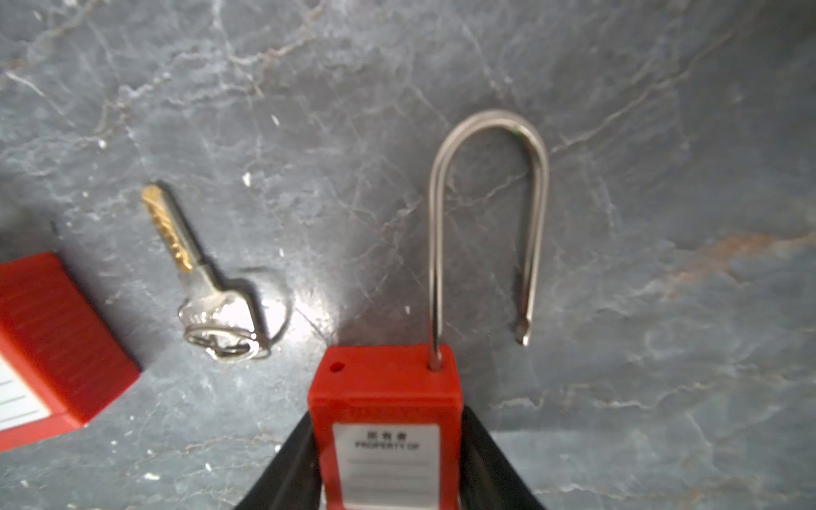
Suppose the silver key @ (x=216, y=312) stays put and the red padlock @ (x=386, y=404) is blown toward it. Would the red padlock @ (x=386, y=404) drift to the right in the photo?

No

If this image were mirrored left-to-right, would the red padlock @ (x=386, y=404) then be to the left or right of the silver key @ (x=216, y=312)?

Left

